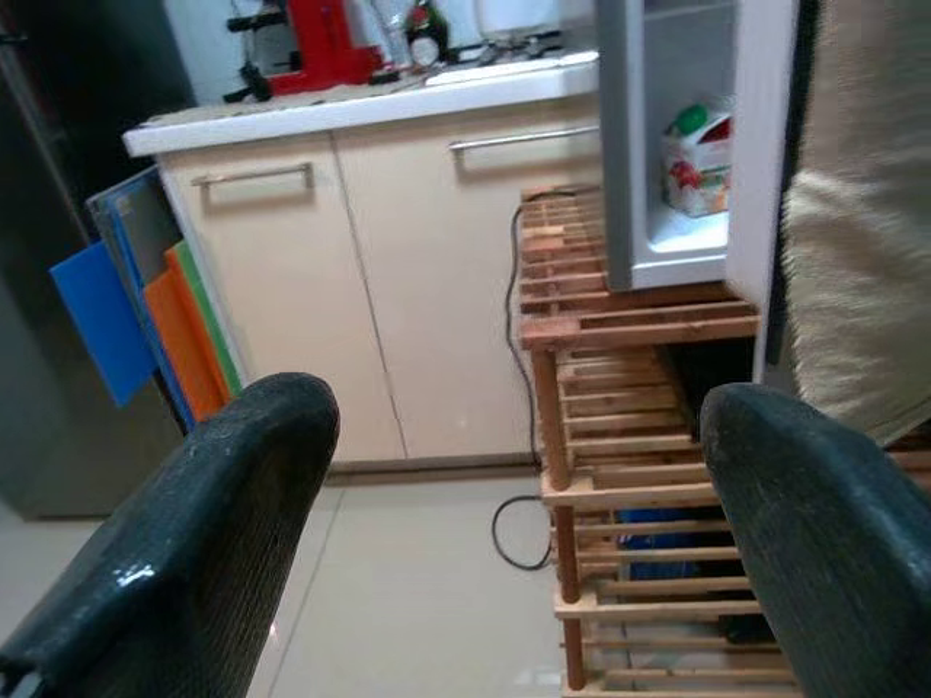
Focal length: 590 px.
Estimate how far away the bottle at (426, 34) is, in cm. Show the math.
Actual size ≈ 8.4 cm
Edge pixels: (406, 34), (448, 34)
Size in the image = 448 - 406 = 42 px
Depth = focal length × actual size / size in the image = 590 × 8.4 / 42 = 118.0 cm
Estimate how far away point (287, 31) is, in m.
1.188
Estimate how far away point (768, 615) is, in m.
0.084
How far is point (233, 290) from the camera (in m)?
1.054
